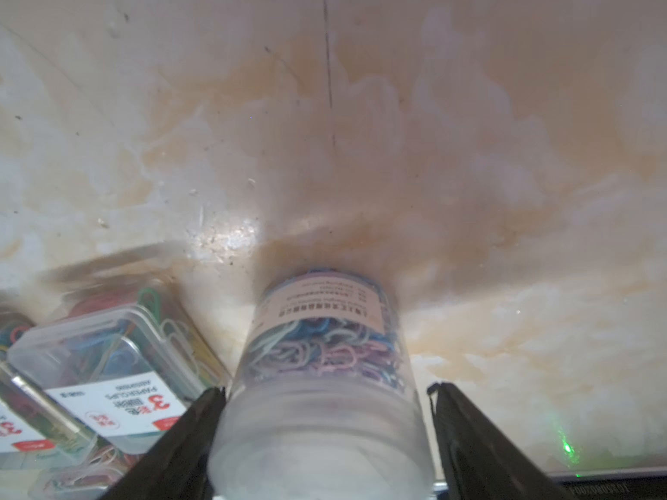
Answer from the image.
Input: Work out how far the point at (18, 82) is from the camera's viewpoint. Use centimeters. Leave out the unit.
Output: 8.0
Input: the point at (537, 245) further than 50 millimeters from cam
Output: Yes
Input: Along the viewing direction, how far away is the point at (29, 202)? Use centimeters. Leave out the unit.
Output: 9.8
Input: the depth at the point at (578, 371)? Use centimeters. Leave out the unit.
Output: 14.2
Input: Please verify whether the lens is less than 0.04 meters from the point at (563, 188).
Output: No
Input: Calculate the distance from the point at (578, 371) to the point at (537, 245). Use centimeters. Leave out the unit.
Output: 7.9
